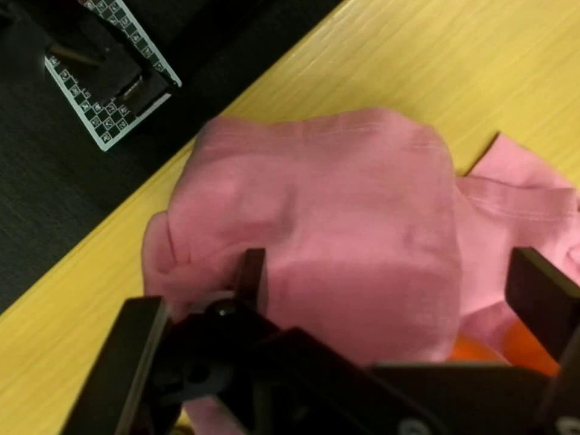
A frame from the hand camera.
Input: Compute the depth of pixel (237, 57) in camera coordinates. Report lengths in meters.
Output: about 0.939 m
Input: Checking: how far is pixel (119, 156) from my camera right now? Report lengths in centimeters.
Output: about 102.4 cm
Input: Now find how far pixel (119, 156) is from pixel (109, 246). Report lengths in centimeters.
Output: about 84.8 cm
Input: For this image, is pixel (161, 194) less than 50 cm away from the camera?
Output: yes
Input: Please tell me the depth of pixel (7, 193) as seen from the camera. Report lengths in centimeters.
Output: about 104.2 cm
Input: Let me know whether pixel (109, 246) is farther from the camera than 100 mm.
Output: yes
